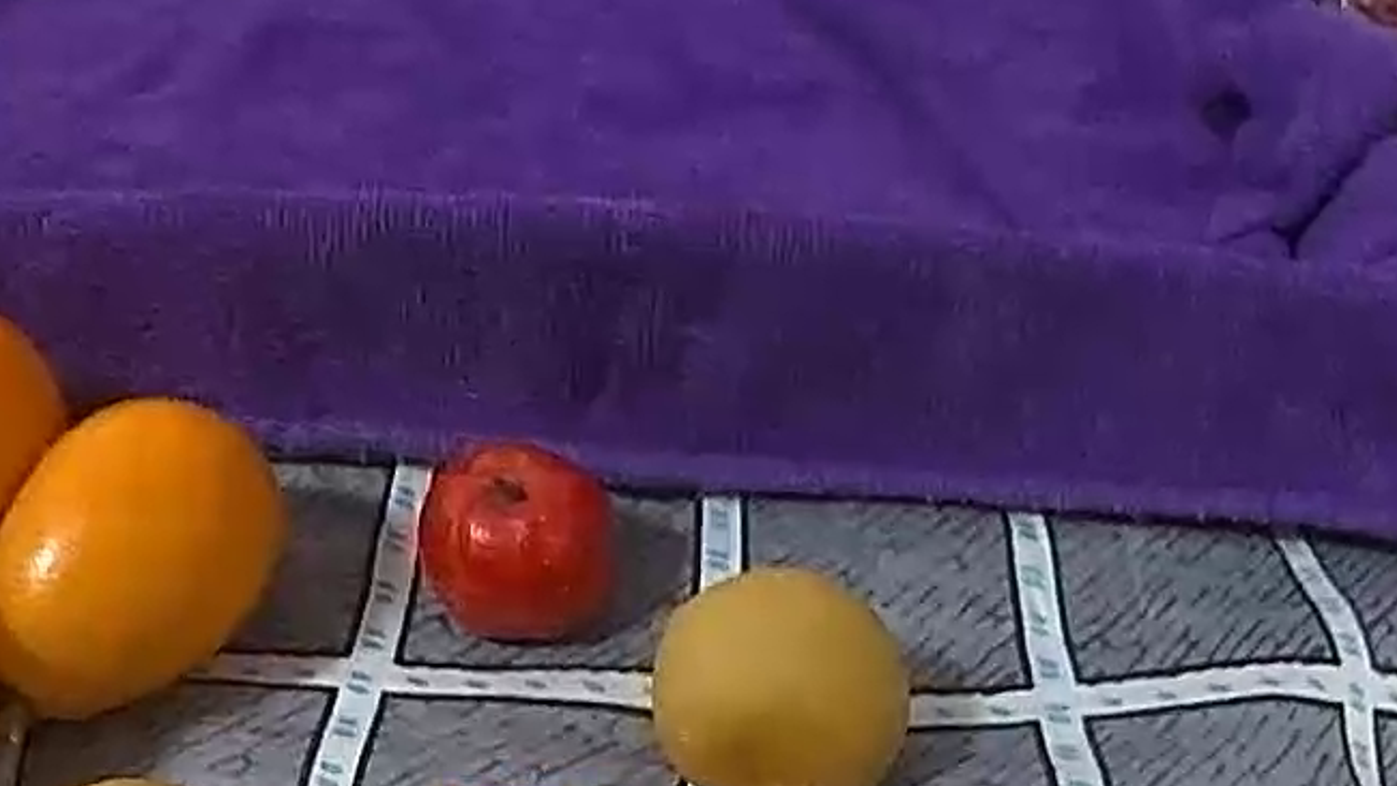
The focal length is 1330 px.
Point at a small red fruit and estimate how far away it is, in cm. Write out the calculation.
Location: (510, 522)
Endpoints: (516, 443), (516, 641)
Apparent span = 641 - 443 = 198 px
True span ~ 2.4 cm
Distance from the camera = focal length * true span / apparent span = 1330 * 2.4 / 198 = 16.1 cm
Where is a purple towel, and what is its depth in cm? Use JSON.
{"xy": [701, 144], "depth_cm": 23.2}
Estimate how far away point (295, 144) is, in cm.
23.7
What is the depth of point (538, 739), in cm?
15.2
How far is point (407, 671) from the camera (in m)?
0.159
